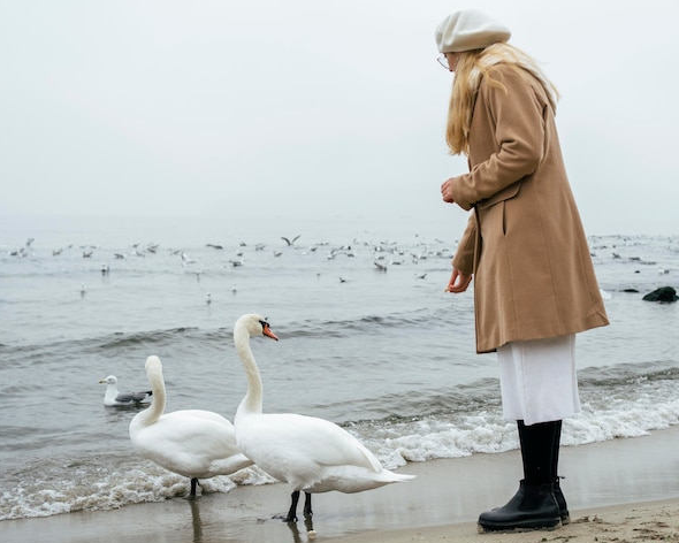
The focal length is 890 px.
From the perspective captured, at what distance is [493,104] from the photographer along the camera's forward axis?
3985 mm

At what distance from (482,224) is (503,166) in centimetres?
41

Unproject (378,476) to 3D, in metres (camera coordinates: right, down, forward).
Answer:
(0.24, 1.25, 5.43)

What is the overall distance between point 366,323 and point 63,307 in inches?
306

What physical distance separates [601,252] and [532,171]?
45.6 meters

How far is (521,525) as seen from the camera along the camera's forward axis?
4146mm

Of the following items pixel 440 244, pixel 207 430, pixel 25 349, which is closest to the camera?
pixel 207 430

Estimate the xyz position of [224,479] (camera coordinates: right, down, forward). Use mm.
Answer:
(-892, 1619, 6937)

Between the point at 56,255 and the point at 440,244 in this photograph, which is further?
the point at 440,244

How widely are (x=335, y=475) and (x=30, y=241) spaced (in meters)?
45.2

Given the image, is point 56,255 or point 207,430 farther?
point 56,255

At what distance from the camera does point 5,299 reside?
2366 cm

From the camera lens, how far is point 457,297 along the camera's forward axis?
2427 cm

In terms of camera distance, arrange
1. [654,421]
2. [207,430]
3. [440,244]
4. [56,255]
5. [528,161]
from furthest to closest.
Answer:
[440,244]
[56,255]
[654,421]
[207,430]
[528,161]

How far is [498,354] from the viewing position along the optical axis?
167 inches

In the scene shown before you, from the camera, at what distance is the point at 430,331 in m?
17.8

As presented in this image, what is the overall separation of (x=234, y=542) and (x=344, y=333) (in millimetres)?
12384

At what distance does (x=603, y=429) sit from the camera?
27.0 ft

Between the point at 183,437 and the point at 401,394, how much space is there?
4.79 m

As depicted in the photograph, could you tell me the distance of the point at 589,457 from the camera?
23.9ft

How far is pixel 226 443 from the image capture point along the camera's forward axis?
656 centimetres

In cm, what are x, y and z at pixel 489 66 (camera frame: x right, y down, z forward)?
(67, -92, 399)

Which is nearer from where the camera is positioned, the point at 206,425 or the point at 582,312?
the point at 582,312
